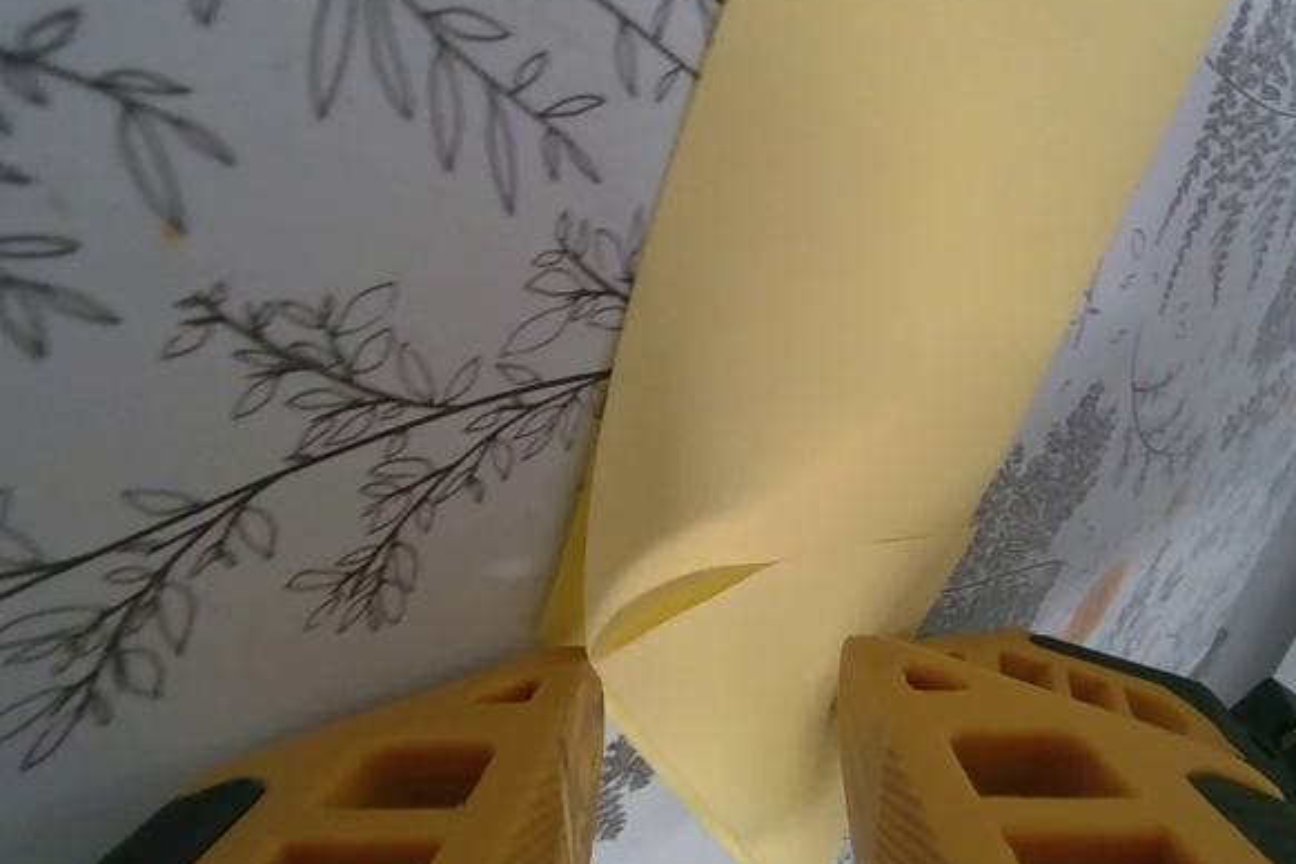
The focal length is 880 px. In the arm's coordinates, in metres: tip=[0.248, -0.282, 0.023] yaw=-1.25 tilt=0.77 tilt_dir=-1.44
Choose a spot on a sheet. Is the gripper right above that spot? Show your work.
Sheet: pixel (891, 270)
Where the gripper would land: (640, 615)
Offset right in the picture: about 0.042 m
Offset up in the picture: about 0.029 m
Picture right, in the arm's axes = (cos(yaw), sin(yaw)) = (cos(-1.25), sin(-1.25)) = (0.315, -0.949)
Picture up, in the arm's axes = (-sin(yaw), cos(yaw)) = (0.949, 0.315)
Move = offset right * picture right + offset up * picture up = 0.042 * (0.315, -0.949) + 0.029 * (0.949, 0.315) = (0.041, -0.031) m
New position = tip + move = (0.248, -0.282) + (0.041, -0.031) = (0.289, -0.313) m
Length of the move = sqrt(0.041^2 + (-0.031)^2) = 0.051 m
Lined up (within 0.02 m)? 0.051 >= 0.02, so no
